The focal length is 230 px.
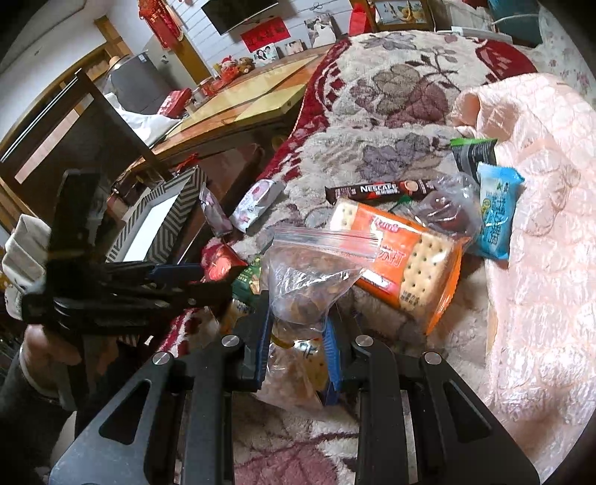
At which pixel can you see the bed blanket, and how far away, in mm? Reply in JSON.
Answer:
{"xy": [391, 93], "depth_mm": 304}

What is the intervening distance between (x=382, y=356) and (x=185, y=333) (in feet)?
0.769

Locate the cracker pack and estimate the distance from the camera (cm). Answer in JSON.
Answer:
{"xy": [406, 265], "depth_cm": 13.8}

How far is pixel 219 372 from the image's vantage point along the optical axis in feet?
0.202

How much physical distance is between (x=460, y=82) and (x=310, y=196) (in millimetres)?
319

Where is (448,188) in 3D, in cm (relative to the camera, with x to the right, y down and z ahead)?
(13.8, -5.0, 17.0)

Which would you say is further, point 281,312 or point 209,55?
point 209,55

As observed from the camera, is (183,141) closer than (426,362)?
No

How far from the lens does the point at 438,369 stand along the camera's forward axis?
0.060 metres

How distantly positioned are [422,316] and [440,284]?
23 mm

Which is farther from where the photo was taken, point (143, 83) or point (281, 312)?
point (143, 83)

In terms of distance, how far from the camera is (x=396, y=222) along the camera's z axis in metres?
0.152

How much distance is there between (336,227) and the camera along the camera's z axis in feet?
0.619

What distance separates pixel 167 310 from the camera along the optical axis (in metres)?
0.124

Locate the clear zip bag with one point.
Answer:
[313, 276]

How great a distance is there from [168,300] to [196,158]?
0.529 meters

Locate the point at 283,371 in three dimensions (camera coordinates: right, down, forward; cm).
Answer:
(-0.7, 7.3, 11.7)

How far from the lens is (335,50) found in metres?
0.397

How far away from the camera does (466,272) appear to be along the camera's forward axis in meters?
0.156

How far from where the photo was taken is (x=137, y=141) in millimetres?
494
